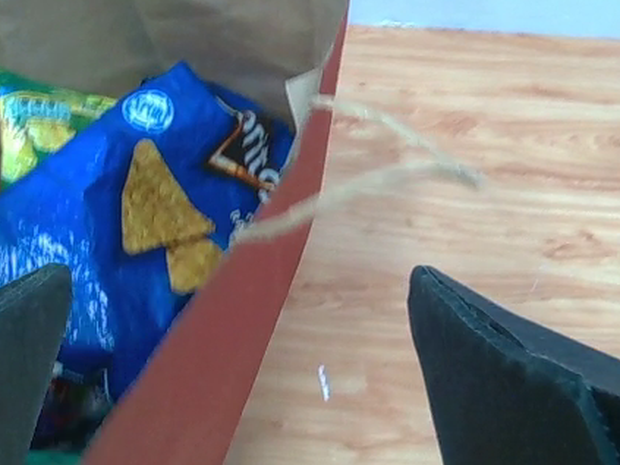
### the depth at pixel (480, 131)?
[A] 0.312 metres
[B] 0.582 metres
[B]

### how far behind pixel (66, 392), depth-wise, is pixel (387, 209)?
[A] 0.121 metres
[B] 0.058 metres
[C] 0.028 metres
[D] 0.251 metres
[D]

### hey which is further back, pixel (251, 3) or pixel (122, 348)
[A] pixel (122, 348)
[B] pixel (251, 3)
[B]

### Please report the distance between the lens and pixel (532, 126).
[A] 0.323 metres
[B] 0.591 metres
[B]

